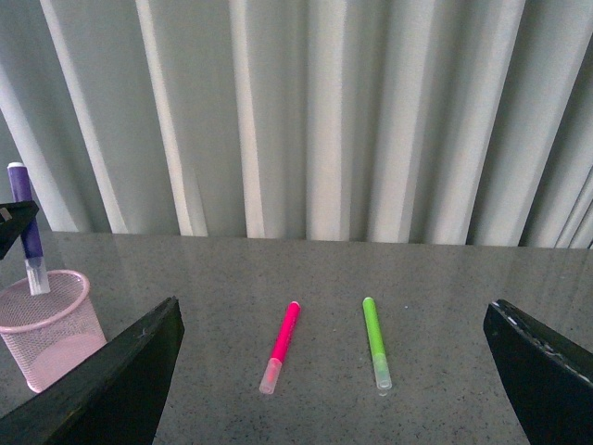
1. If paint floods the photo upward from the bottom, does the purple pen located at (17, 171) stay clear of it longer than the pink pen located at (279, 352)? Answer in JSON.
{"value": "yes"}
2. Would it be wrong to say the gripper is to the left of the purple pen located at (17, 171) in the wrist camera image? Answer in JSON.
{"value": "yes"}
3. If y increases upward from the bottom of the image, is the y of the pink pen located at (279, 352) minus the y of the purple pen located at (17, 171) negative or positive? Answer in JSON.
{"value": "negative"}
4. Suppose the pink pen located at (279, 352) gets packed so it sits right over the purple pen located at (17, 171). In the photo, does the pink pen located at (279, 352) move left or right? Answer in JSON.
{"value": "left"}
